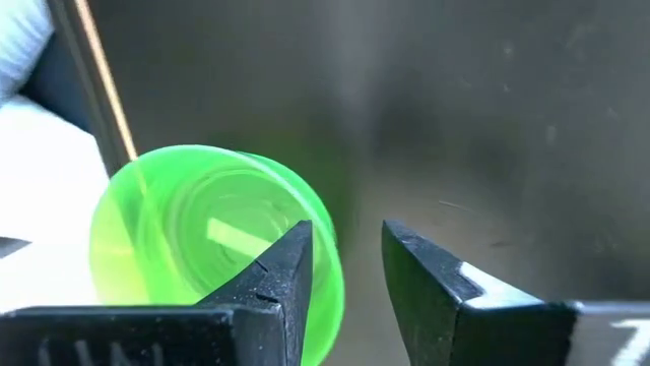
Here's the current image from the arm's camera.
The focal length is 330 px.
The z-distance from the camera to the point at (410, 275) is 8.1 centimetres.
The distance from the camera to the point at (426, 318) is 7.4 centimetres.
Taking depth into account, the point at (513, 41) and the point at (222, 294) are 15.3 centimetres apart.
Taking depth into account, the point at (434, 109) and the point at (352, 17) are 5.7 centimetres apart.
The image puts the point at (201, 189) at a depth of 17.5 centimetres.
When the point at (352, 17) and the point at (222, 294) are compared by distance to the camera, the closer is the point at (222, 294).
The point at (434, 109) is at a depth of 15.5 centimetres.
